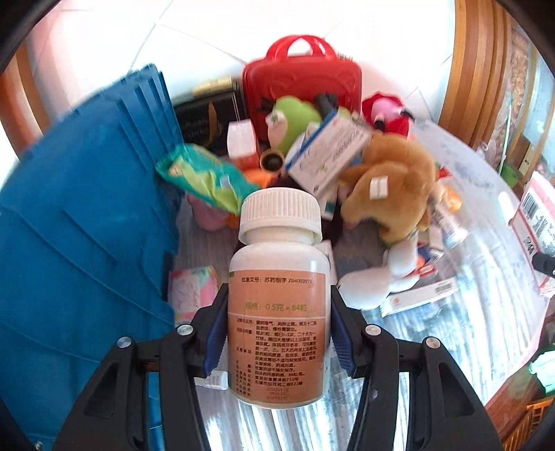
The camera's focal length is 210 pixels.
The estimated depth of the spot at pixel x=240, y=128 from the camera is 36.3 cm.
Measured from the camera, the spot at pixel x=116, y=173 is 15.5 cm away.
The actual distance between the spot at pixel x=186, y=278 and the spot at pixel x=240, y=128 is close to 28.1 cm.
